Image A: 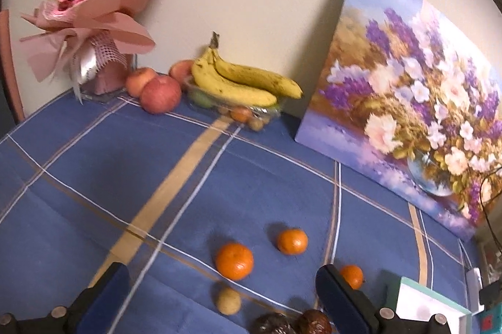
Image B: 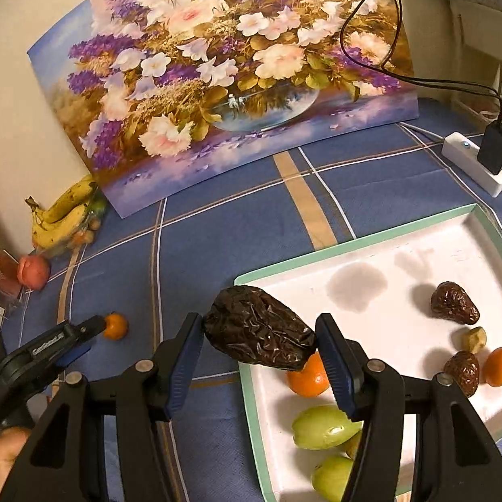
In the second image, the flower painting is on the left.
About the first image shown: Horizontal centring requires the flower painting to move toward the left.
